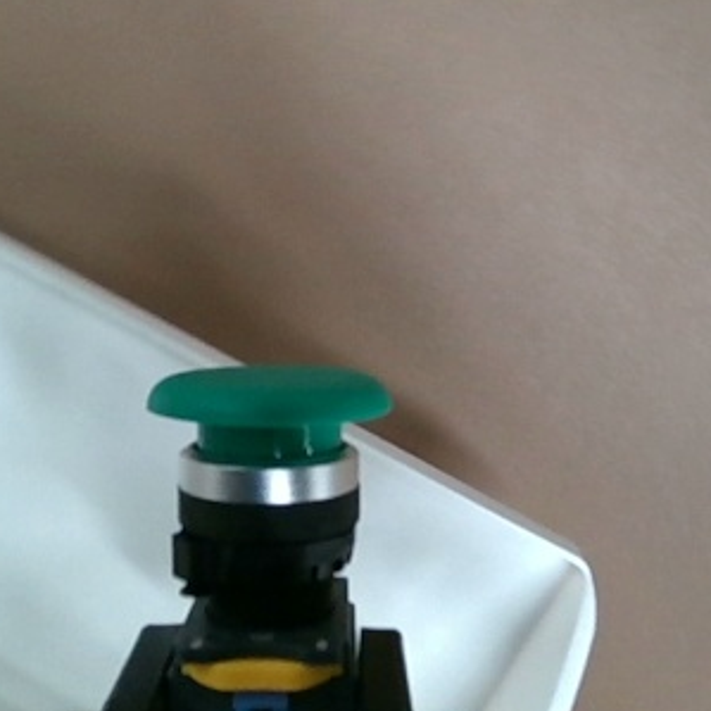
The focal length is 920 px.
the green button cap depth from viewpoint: 134 mm.
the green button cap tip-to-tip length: 34 mm.
